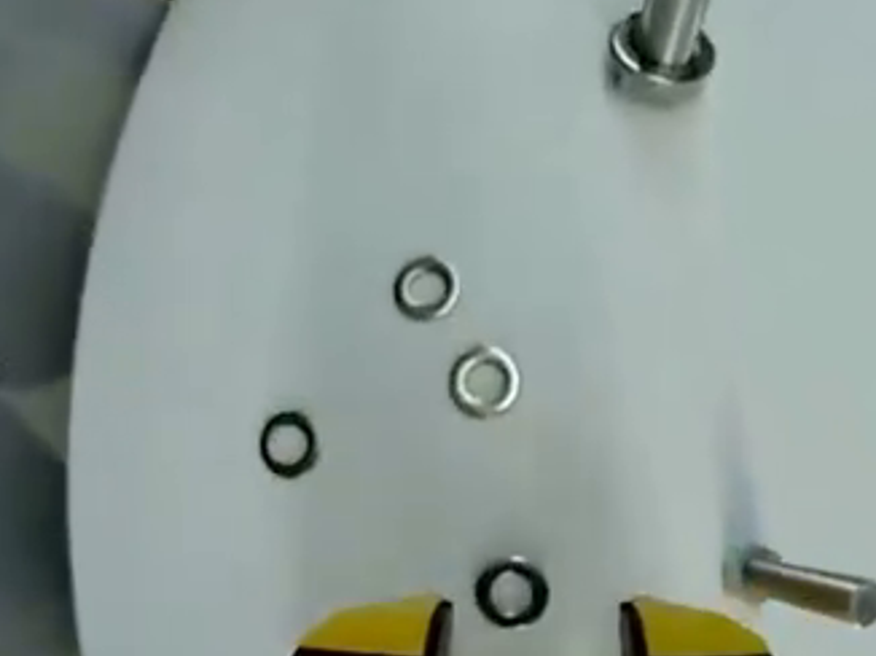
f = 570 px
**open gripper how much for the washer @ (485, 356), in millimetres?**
~17 millimetres

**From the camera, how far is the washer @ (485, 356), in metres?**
~0.15 metres

